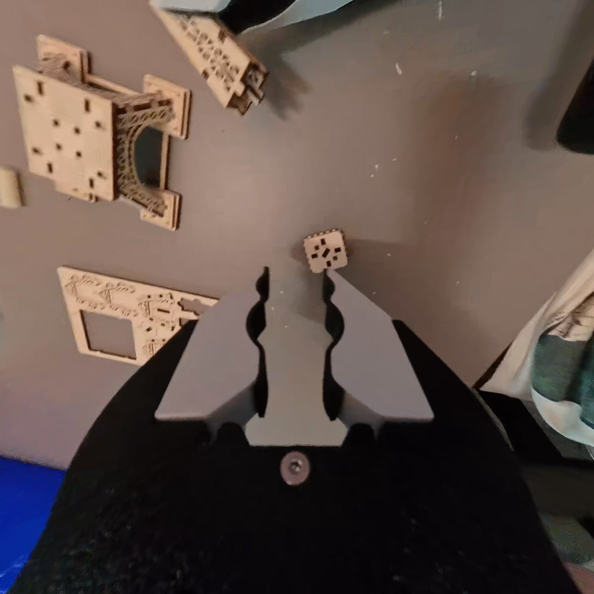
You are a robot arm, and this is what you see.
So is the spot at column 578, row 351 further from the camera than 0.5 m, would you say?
No.
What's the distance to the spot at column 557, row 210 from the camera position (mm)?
Roughly 154 mm from the viewpoint.
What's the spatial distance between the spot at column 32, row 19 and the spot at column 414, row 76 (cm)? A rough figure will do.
Roughly 21 cm in a straight line.
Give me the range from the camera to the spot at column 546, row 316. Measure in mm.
It's roughly 220 mm from the lens.
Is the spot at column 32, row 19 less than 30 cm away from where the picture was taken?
Yes.
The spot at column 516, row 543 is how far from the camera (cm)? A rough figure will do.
4 cm from the camera.
